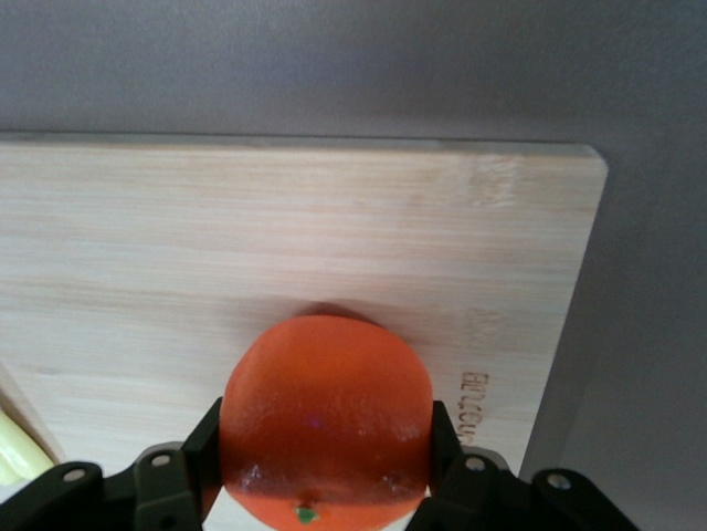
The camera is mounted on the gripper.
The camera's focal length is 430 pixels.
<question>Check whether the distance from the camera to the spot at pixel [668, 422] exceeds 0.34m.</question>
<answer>No</answer>
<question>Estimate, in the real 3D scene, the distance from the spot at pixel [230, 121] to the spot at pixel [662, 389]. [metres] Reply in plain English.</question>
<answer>Roughly 0.197m.</answer>
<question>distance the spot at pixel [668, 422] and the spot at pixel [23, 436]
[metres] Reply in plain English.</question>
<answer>Somewhere around 0.317m.</answer>
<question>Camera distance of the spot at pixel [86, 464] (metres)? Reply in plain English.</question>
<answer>Its depth is about 0.110m.</answer>
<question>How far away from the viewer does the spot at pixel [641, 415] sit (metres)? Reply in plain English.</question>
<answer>The camera is 0.183m from the spot at pixel [641, 415].</answer>
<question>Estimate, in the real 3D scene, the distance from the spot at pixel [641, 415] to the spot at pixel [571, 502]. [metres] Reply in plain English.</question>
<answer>roughly 0.115m</answer>
